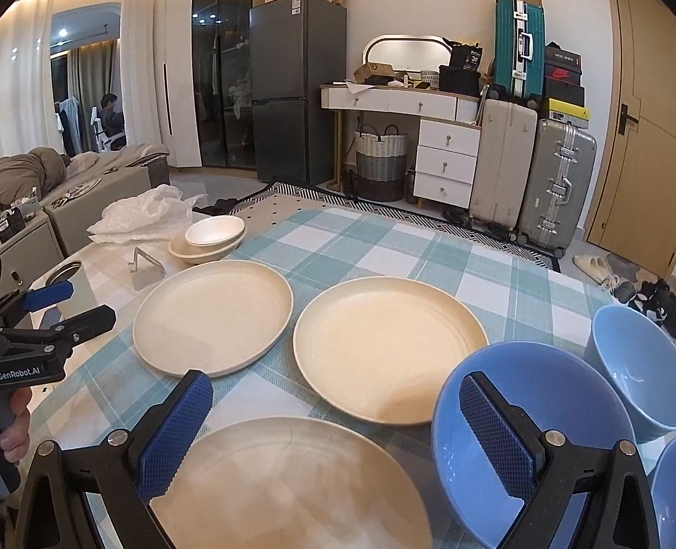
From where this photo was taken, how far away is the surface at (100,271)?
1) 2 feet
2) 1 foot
1
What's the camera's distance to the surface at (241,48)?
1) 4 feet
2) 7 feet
2
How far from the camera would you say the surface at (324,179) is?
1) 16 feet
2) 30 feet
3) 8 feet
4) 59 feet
3
